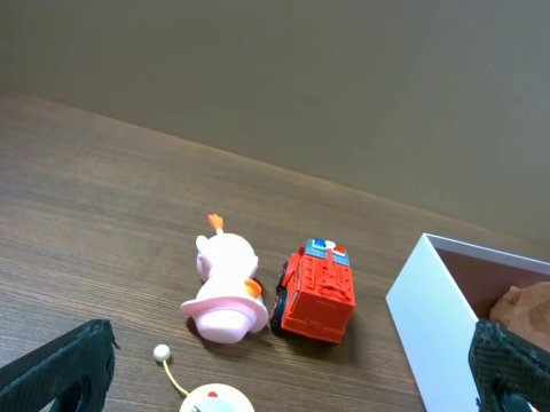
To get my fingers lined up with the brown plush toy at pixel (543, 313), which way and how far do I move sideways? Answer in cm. 23.6 centimetres to the right
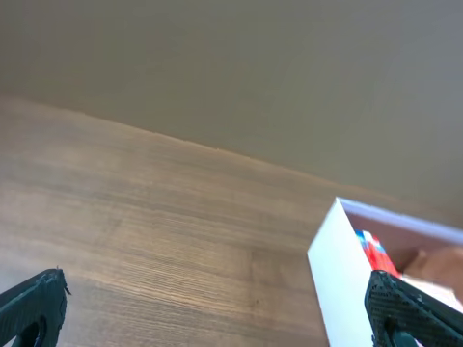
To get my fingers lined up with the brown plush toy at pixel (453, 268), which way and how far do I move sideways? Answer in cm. 25.8 centimetres to the right
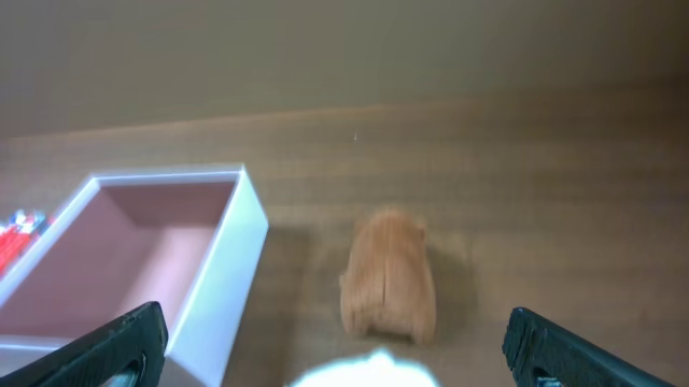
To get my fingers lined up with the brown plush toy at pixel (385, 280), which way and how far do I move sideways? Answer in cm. 3.3 centimetres to the right
